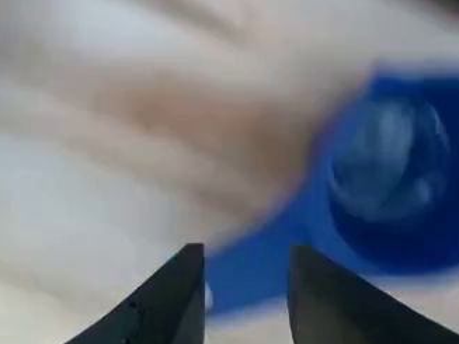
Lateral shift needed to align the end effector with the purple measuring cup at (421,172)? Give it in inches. right 3.1
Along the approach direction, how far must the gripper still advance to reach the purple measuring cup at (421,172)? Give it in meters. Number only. 0.081
